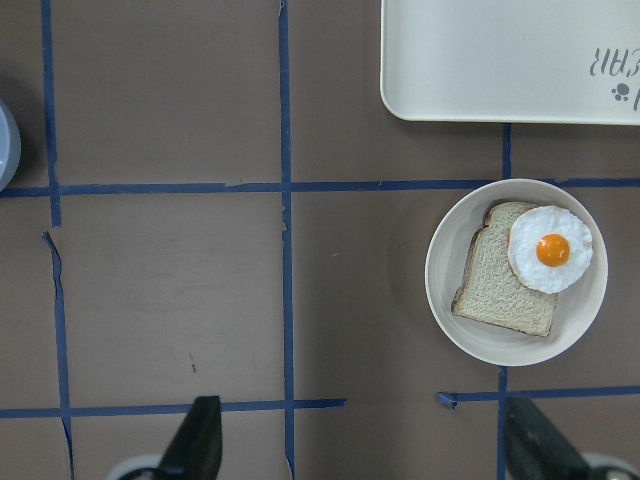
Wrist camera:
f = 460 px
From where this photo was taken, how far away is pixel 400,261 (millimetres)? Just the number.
502
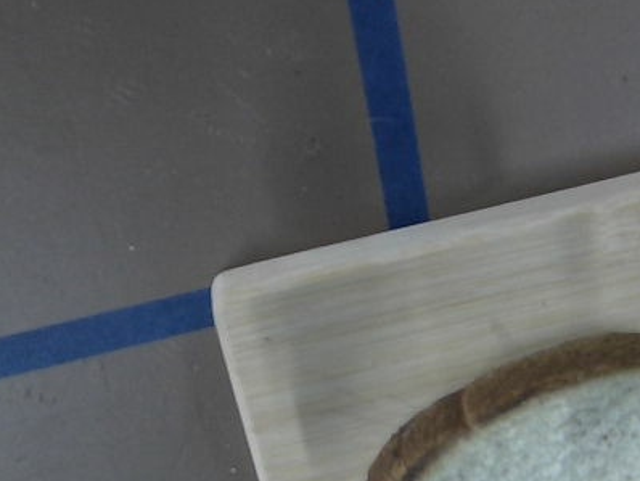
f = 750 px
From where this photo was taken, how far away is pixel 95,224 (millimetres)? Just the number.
167
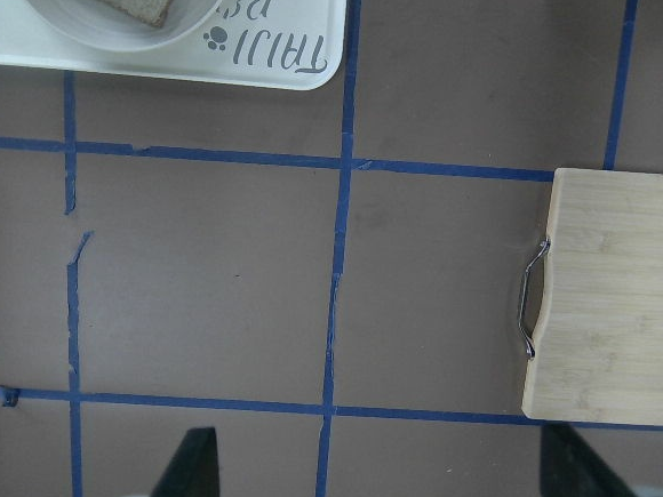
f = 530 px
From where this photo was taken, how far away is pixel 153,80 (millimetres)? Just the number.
458
